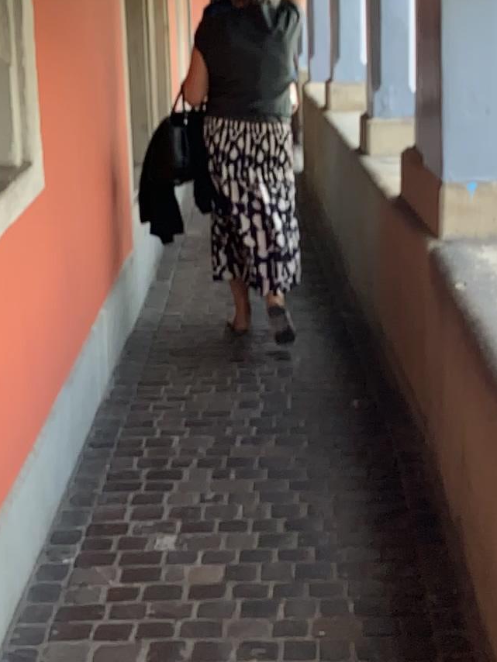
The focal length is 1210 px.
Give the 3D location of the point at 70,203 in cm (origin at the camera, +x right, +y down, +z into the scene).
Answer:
(-58, -42, 400)

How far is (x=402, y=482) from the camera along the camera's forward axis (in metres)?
3.66

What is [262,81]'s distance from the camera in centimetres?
493

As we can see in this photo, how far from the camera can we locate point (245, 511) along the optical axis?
11.5ft

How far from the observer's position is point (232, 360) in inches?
192

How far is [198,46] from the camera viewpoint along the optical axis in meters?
4.87

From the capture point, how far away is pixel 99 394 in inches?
173

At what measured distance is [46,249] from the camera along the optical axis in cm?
352

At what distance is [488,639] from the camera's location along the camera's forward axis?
8.00 feet

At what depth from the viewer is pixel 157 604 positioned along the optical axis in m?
2.99
